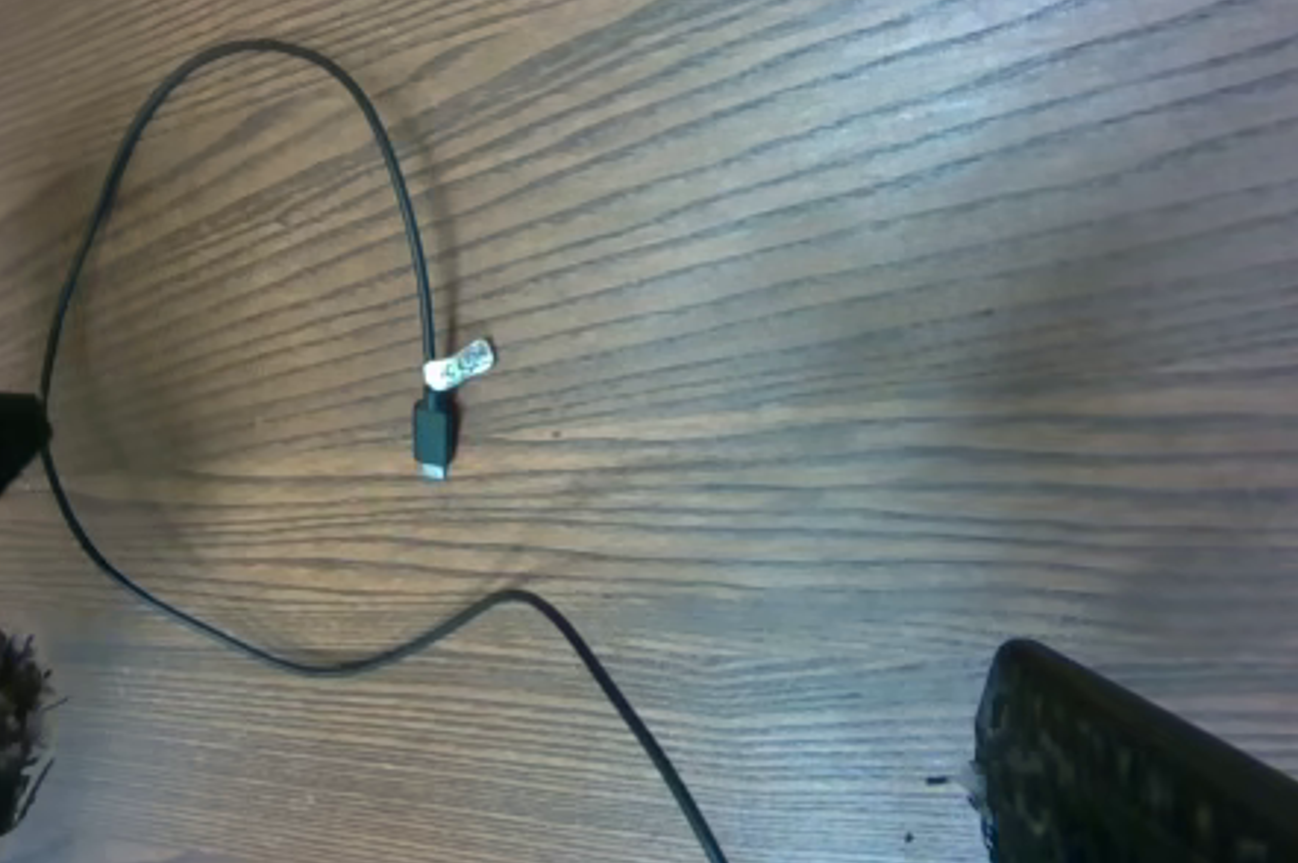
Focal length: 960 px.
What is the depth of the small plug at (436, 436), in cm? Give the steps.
Physical span ~ 2.9 cm
Endpoints: (436, 391), (436, 479)
Span in pixels = 479 - 391 = 88 px
Depth = focal length * physical span / span in pixels = 960 * 2.9 / 88 = 31.6 cm
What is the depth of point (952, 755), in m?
0.256
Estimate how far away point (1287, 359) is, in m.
0.212
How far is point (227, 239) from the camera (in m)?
0.337
